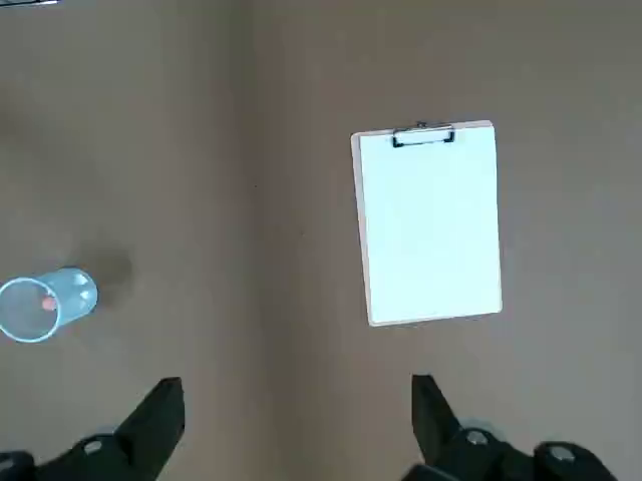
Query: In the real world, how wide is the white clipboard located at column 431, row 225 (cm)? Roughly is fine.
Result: 22 centimeters.
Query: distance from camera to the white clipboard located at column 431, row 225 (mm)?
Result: 609 millimeters.
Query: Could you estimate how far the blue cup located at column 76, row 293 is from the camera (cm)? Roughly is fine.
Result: 56 centimeters.
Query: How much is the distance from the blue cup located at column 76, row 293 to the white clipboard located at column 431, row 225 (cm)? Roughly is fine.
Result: 54 centimeters.
